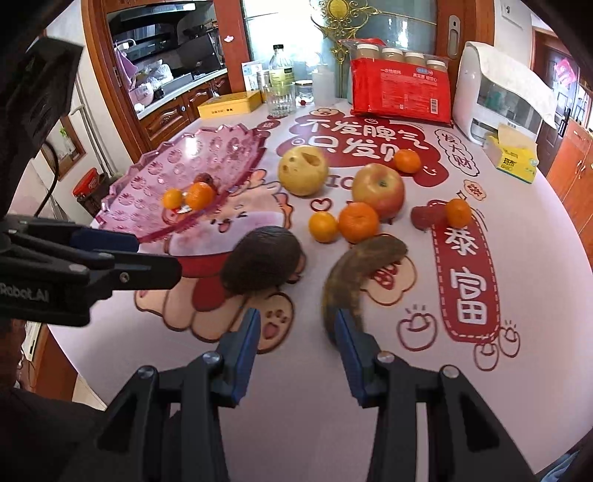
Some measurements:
For a two-finger grasp, how wide is the avocado at (266, 256)? Answer in metres. Digits only. 0.054
How much is the distance from the avocado at (266, 256) to the apple at (377, 186)? Answer in metres. Digits only. 0.147
How far does the avocado at (266, 256) extend at its longest? Answer in metres. Digits only. 0.077
